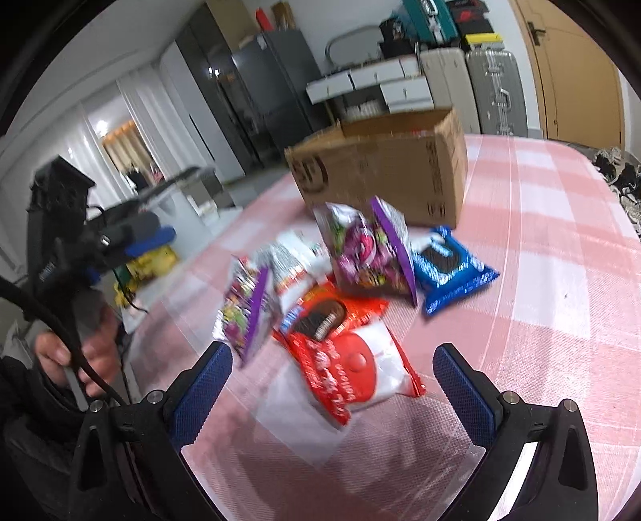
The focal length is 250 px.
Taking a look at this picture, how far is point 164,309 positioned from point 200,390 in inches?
15.21

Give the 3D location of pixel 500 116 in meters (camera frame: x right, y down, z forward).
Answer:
(1.183, -1.129, 1.132)

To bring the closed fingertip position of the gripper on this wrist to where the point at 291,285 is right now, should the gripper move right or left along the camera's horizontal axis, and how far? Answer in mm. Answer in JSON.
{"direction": "left", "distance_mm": 37}

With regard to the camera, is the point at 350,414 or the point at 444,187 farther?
the point at 444,187

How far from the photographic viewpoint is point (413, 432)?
13.0 cm

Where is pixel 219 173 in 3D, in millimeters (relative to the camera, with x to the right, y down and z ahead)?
(-1762, -1622, 3330)

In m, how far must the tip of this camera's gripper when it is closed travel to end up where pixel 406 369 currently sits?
0.064

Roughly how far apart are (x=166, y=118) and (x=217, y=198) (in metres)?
2.382

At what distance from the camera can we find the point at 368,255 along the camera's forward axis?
177 mm

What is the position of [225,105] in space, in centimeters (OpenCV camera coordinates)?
(-135.8, -219.1, 235.8)

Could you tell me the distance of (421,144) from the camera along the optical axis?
0.639ft

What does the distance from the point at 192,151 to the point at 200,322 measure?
386.4 centimetres

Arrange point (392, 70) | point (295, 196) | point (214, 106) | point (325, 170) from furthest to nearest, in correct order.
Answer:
point (214, 106), point (392, 70), point (295, 196), point (325, 170)

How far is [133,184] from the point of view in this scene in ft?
10.898

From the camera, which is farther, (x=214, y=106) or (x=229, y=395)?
(x=214, y=106)

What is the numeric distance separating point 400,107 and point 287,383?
2.034 metres

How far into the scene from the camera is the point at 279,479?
131mm

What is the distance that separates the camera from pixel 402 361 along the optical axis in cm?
16.0

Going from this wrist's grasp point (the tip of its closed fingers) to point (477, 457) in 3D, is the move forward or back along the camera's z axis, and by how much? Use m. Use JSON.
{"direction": "back", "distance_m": 0.029}

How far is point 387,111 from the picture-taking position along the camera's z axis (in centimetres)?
176.0

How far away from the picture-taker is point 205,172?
5.713ft

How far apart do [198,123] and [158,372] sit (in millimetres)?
3817

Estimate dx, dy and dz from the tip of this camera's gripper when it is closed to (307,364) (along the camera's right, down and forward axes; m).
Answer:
(-0.019, 0.026, 0.040)

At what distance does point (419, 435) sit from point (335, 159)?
0.279 meters

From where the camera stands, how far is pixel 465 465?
10.0 centimetres

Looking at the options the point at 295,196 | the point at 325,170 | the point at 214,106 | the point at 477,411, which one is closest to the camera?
the point at 477,411

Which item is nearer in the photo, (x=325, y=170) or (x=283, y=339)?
(x=283, y=339)
